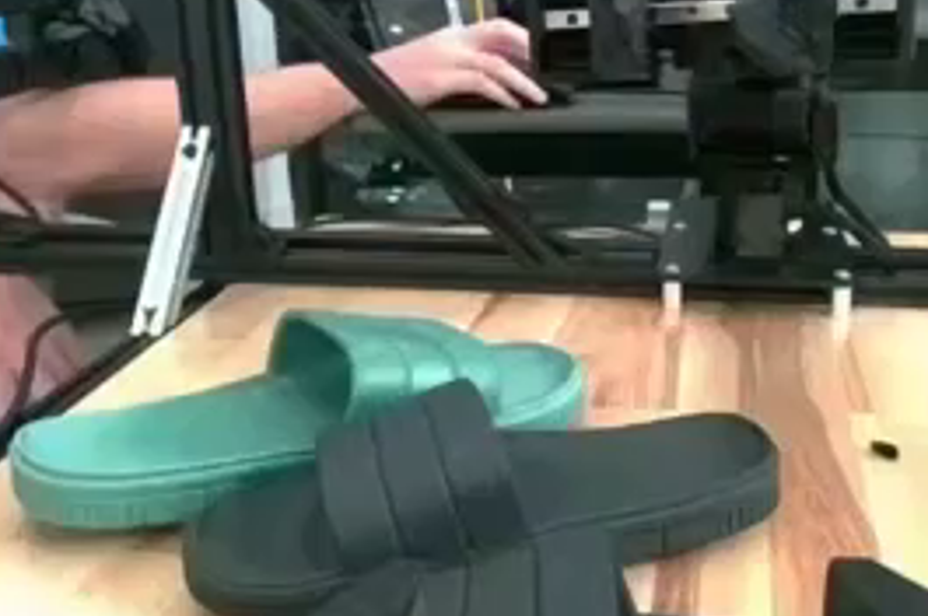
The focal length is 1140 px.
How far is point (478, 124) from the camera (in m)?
1.043
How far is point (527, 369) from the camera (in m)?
0.565
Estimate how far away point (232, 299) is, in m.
0.765
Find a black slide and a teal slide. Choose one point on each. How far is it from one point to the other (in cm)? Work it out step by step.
Black slide: at (428, 491), depth ~ 40.5 cm
Teal slide: at (117, 467), depth ~ 45.2 cm
Gap in the image plane ~ 12.9 cm
Depth gap = 45.2 - 40.5 = 4.7 cm
Distance = sqrt(gap in the image plane**2 + depth gap**2) = sqrt(12.9**2 + 4.7**2) = 13.7 cm
